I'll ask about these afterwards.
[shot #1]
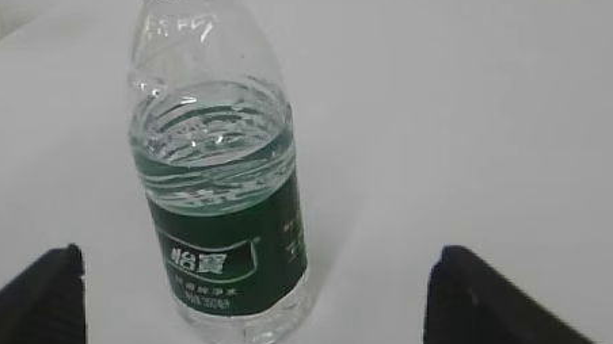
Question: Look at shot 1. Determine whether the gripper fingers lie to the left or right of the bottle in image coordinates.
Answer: Right.

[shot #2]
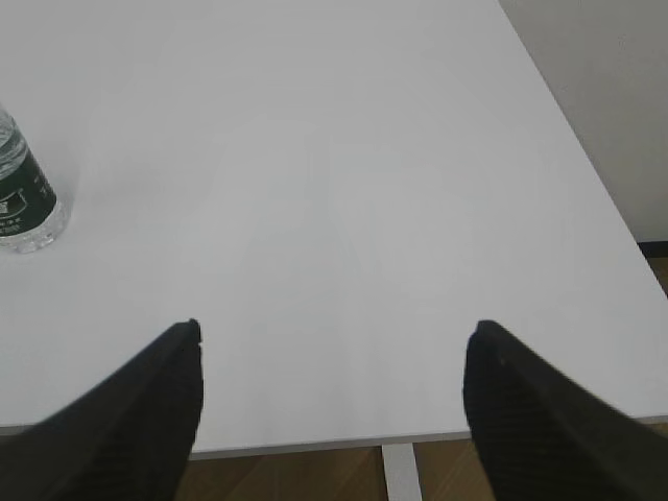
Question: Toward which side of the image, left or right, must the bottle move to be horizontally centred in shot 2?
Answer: Right.

